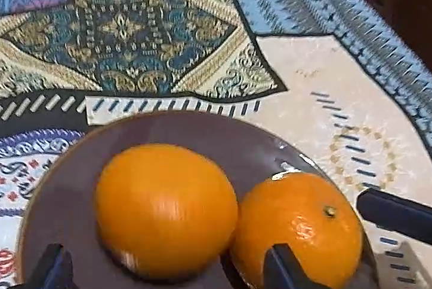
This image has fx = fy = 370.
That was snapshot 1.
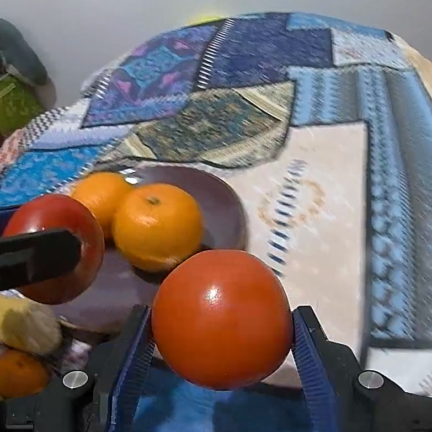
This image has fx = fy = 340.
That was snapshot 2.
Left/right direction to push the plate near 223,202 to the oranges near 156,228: left.
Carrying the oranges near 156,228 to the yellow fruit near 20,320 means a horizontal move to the left in the frame.
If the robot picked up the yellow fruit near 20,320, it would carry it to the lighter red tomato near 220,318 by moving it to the right in the frame.
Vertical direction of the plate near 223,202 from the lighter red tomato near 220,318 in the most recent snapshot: up
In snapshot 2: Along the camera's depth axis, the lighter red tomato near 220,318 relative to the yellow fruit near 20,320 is closer.
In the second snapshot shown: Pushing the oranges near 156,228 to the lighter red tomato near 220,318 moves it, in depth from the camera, closer
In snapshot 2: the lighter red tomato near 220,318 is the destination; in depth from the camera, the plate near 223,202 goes closer
